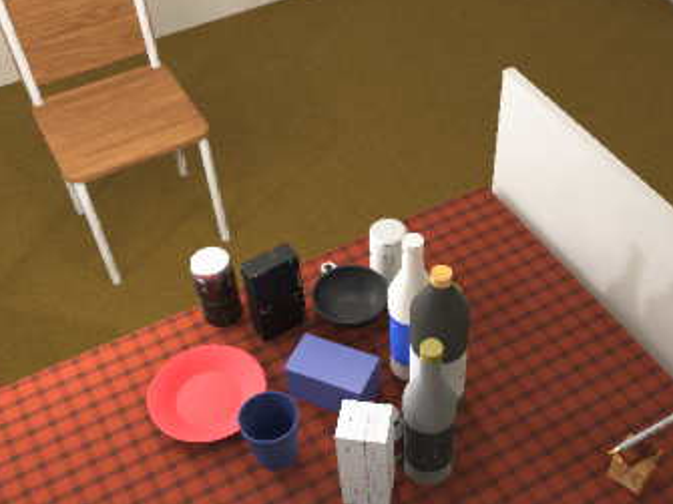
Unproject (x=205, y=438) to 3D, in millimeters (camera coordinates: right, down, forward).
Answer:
(-205, 296, 1374)

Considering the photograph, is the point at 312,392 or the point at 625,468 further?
the point at 312,392

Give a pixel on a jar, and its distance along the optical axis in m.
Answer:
(215, 288), 1.474 m

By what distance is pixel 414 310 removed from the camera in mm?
1242

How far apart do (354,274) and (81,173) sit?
125.2 centimetres

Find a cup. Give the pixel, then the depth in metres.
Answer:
(270, 424), 1.370 metres

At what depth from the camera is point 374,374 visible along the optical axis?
138.9 centimetres

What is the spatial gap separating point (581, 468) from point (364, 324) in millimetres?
432

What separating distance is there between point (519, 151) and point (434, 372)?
660 millimetres

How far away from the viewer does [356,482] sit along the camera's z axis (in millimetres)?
1244

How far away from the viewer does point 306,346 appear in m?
1.42

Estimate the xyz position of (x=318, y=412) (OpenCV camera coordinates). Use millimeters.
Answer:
(-29, 264, 1419)

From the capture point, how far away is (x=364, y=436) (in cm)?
115.9

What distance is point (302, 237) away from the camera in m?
2.96

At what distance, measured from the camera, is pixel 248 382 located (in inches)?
57.43

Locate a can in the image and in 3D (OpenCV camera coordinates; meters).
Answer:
[386, 247], at (0.088, -0.006, 1.511)

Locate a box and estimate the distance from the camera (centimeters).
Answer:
[274, 292], 145.4 centimeters

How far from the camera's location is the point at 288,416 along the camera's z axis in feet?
4.41

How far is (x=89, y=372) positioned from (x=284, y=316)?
344mm
